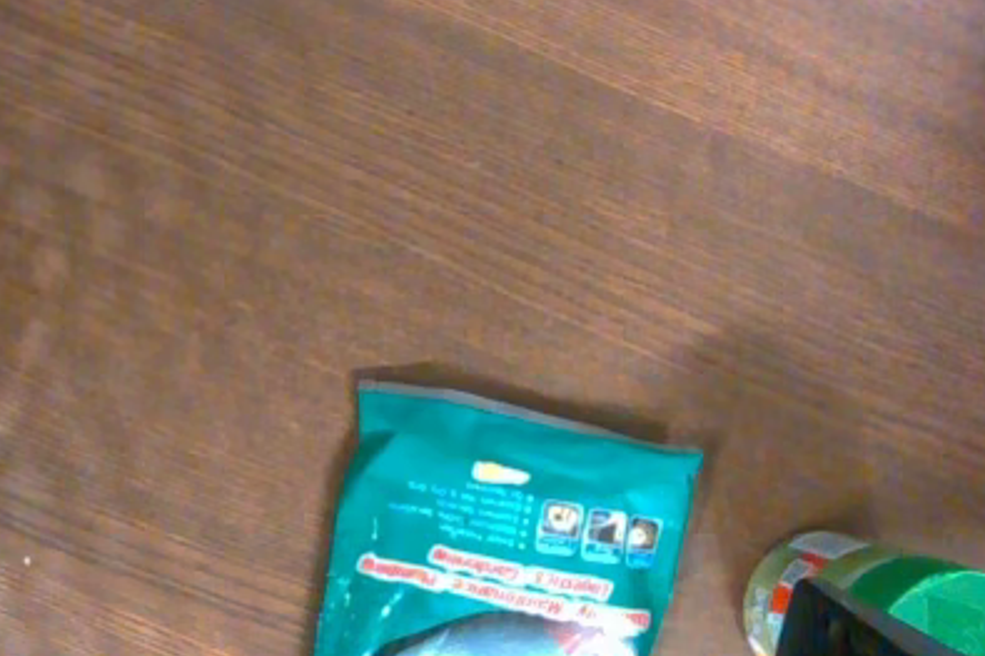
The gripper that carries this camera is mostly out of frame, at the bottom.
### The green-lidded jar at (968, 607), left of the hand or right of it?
right

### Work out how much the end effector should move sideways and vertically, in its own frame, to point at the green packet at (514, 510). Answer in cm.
right: 5.0 centimetres, down: 12.2 centimetres

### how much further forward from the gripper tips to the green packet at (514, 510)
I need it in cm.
about 18.2 centimetres

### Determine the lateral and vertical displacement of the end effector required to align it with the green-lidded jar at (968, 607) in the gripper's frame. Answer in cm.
right: 18.7 centimetres, down: 11.6 centimetres

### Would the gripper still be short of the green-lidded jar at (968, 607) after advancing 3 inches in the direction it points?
yes

